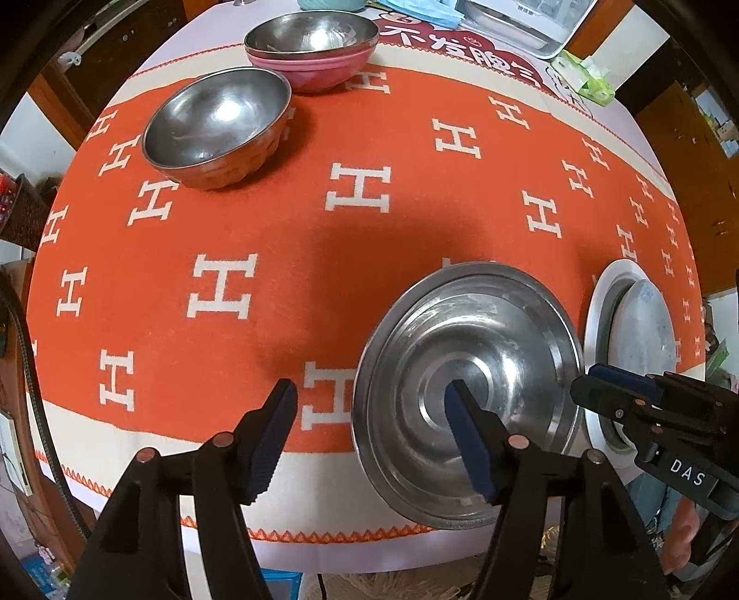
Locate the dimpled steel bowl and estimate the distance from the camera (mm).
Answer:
(216, 129), 160 mm

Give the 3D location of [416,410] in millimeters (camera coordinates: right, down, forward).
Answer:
(32, 64, 176)

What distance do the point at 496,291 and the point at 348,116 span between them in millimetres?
196

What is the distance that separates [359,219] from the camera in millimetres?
193

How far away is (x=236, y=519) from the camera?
0.153ft

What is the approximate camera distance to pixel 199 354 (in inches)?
6.41

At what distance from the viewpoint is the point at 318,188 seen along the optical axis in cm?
19.4

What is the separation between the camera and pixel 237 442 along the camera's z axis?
74 millimetres

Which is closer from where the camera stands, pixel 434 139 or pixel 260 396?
pixel 260 396

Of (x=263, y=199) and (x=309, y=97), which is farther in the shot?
(x=309, y=97)

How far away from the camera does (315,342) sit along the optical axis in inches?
6.91

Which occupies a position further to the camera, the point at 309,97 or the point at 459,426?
the point at 309,97

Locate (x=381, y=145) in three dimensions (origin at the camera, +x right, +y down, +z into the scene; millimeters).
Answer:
(12, -140, 208)

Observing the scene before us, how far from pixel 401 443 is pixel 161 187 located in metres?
0.273

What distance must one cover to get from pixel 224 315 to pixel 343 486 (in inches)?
5.42

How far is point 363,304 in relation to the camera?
0.184 m

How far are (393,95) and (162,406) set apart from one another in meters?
0.337

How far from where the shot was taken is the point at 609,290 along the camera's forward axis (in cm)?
20.1
